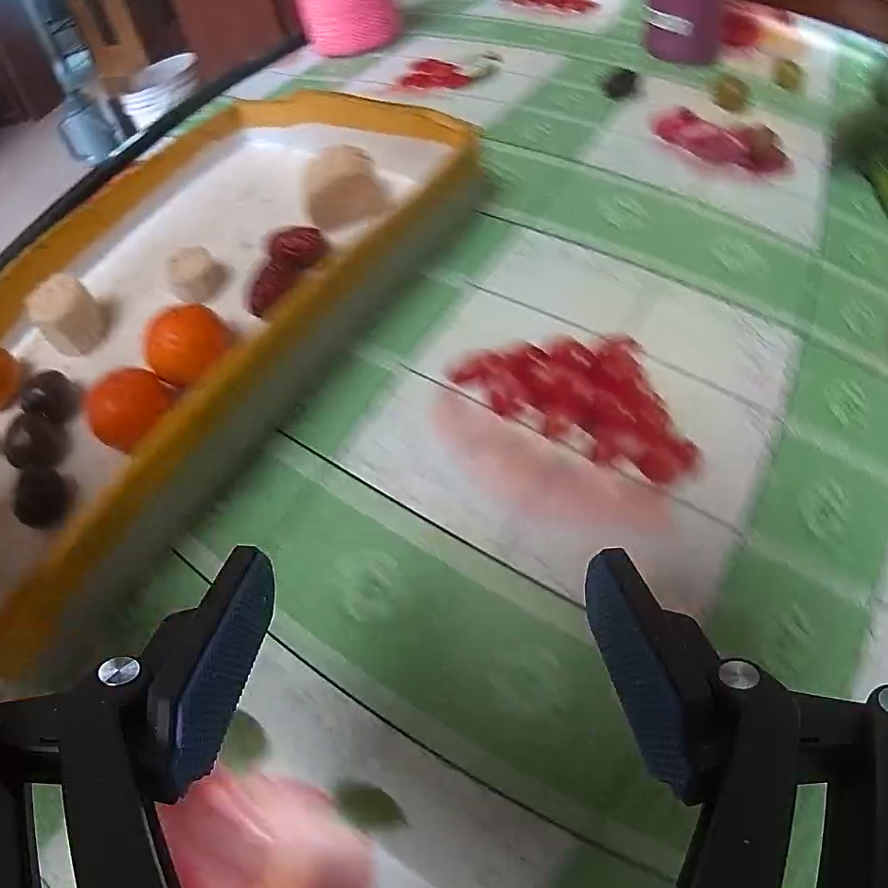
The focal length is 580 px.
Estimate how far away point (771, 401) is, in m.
0.19
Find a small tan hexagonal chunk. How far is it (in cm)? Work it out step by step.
Pixel: (341, 185)
Edge pixels: (303, 197), (376, 174)
Size in the image = sqrt((376 - 303)^2 + (197 - 174)^2) = 77 px
Real size ≈ 3.5 cm
Distance = focal length * real size / size in the image = 580 * 3.5 / 77 = 26.4 cm
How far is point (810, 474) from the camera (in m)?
0.17
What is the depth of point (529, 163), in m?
0.28
